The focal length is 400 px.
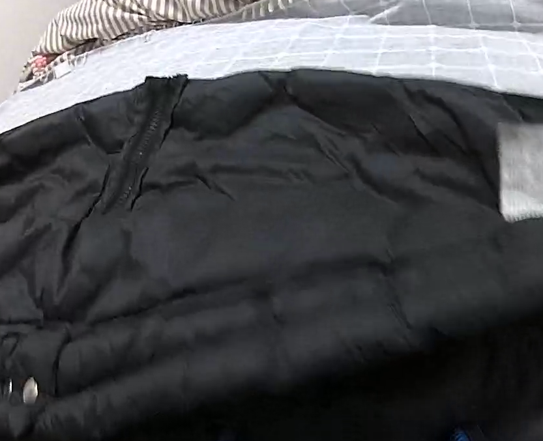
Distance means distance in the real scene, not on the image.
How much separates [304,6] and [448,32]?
28.6 cm

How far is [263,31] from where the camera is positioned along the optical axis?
690 millimetres

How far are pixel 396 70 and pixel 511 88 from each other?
14.1 centimetres

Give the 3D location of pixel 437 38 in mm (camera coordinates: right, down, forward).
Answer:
(233, -298, 541)

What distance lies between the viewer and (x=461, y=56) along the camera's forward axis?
18.58 inches

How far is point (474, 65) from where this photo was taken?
44.5 cm

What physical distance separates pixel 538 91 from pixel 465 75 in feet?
0.291

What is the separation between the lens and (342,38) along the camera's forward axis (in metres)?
0.591

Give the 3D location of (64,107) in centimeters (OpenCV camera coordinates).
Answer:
(-41.0, -24.5, 69.9)

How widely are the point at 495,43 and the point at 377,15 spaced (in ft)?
0.726

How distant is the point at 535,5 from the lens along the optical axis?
497 mm

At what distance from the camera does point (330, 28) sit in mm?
634

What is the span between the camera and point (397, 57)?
1.633ft

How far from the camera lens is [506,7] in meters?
0.520

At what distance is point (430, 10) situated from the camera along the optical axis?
582 mm

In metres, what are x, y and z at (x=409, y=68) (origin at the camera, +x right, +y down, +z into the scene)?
(0.161, -0.200, 0.462)
